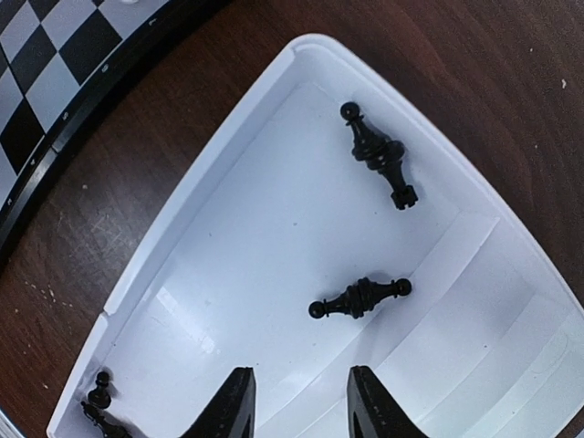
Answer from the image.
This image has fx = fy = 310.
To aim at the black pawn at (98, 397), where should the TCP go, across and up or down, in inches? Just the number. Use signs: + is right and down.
-5.0, +2.9
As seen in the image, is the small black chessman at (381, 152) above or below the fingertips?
above
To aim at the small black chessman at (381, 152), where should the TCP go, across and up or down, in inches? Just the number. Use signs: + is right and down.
+1.3, -2.4
